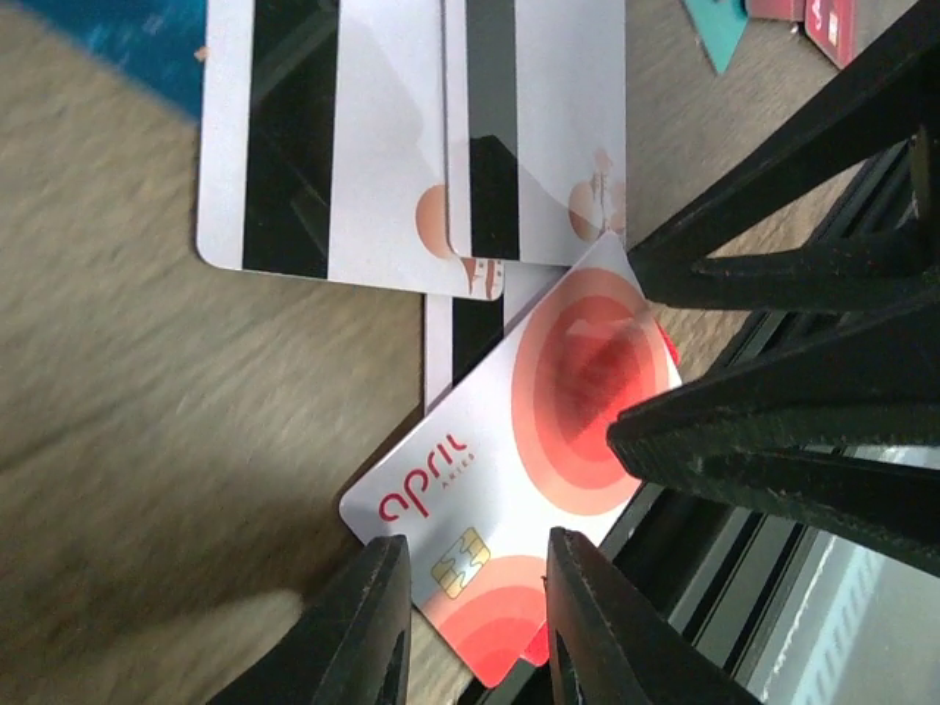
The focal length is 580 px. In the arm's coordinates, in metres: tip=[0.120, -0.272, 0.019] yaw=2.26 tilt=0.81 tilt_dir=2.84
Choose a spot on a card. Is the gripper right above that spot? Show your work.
Card: pixel (510, 461)
Spot straight below the gripper: (440, 550)
Gap right in the image ≈ 0.016 m
Gap up in the image ≈ 0.014 m
Image right, in the arm's axes = (cos(yaw), sin(yaw)) = (cos(2.26), sin(2.26)) = (-0.636, 0.772)
Image up, in the arm's axes = (-sin(yaw), cos(yaw)) = (-0.772, -0.636)
Move = gap right * image right + gap up * image up = 0.016 * (-0.636, 0.772) + 0.014 * (-0.772, -0.636) = (-0.021, 0.003) m
Goal = tip + move = (0.120, -0.272) + (-0.021, 0.003) = (0.099, -0.269) m
Length of the move = sqrt((-0.021)^2 + 0.003^2) = 0.021 m
Lined up (within 0.02 m)? 0.021 >= 0.02, so no
